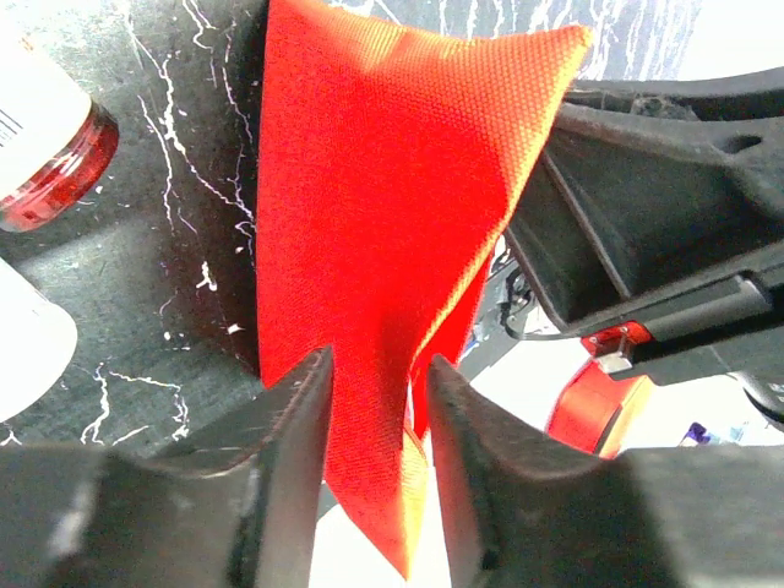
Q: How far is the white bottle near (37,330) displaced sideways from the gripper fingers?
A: Left 9.9 centimeters
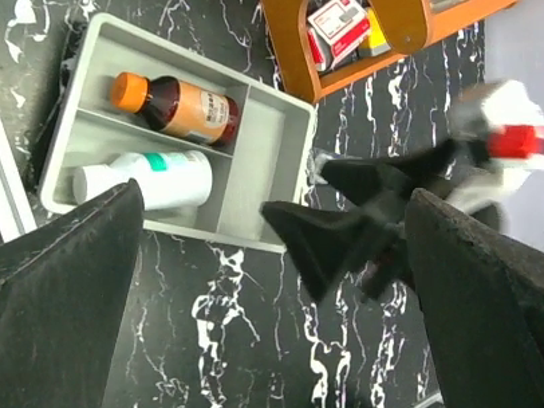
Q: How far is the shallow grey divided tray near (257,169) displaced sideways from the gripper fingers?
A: Left 1.8 centimeters
